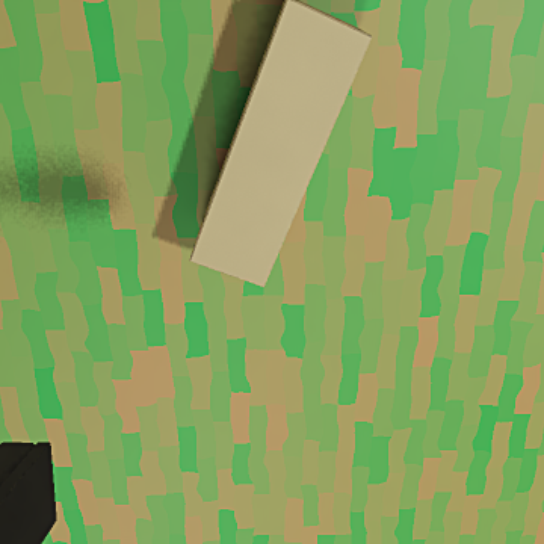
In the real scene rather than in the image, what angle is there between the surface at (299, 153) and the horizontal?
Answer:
0°
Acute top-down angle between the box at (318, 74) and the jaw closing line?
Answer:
69°
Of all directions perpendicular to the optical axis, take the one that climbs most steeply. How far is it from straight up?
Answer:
65°
